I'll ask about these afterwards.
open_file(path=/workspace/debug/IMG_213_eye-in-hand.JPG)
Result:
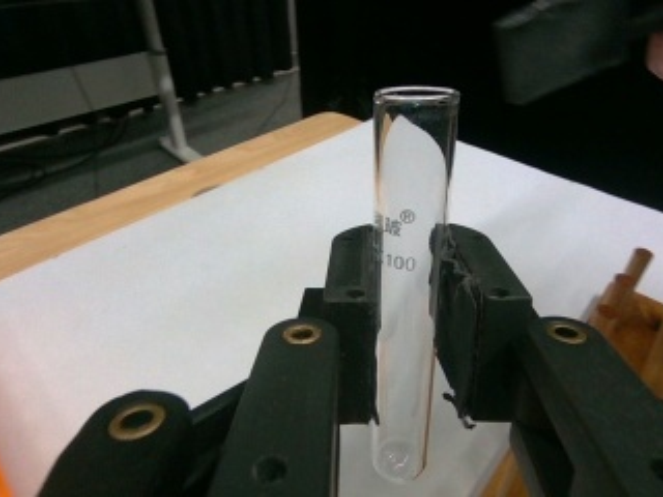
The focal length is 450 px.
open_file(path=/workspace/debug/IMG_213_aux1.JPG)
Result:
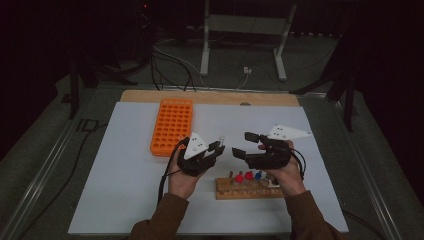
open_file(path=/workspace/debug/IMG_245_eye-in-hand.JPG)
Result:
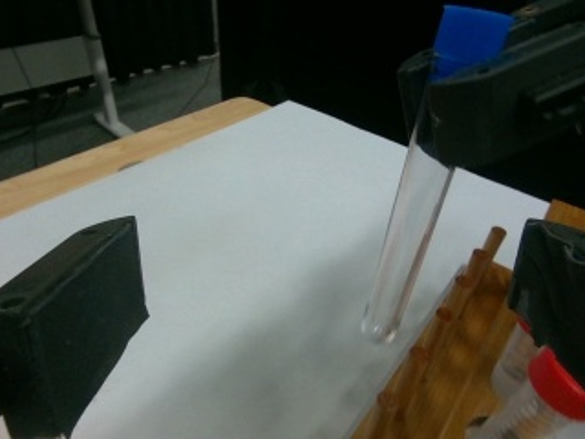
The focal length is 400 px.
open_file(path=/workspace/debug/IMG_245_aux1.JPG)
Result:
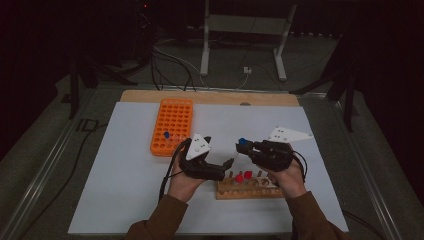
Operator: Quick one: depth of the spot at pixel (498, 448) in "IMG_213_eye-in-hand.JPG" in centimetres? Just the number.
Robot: 23.2
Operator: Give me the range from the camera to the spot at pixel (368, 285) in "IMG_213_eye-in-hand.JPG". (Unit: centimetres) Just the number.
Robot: 8.0
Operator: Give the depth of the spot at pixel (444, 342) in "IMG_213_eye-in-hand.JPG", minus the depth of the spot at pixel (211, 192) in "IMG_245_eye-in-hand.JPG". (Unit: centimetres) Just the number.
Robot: -31.1
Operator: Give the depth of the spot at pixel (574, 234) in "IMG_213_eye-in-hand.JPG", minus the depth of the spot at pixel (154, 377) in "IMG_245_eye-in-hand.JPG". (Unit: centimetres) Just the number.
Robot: 13.2
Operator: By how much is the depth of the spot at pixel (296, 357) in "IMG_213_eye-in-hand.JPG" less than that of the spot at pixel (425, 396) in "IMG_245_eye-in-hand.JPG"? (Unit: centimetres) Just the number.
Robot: 16.6
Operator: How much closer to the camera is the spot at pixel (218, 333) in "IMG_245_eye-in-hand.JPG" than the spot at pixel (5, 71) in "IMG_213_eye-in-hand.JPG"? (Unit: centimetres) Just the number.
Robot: 131.5
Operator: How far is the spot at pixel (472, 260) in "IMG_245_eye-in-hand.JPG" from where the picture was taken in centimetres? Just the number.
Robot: 24.1
